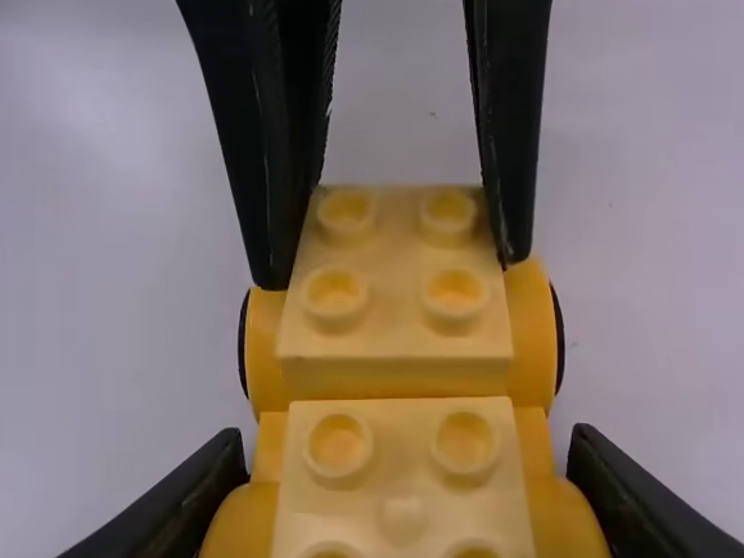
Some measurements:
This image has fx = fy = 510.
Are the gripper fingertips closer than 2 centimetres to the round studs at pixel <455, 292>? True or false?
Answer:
False
